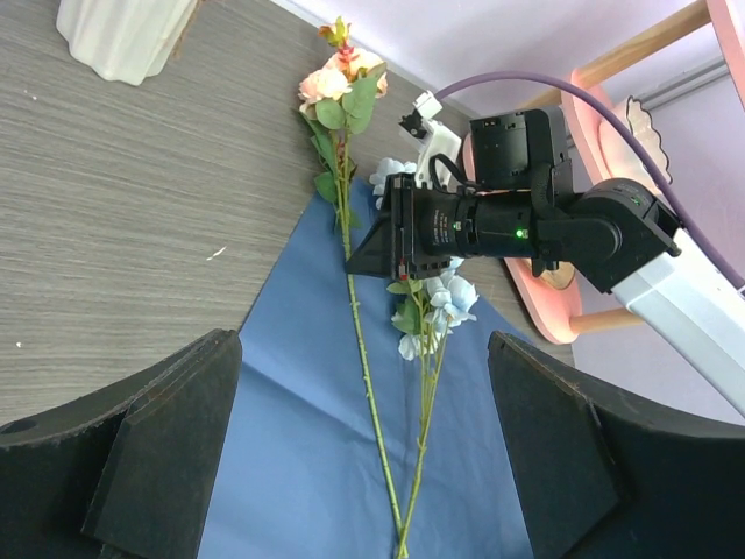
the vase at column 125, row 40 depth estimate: 34 cm
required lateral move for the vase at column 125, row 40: left
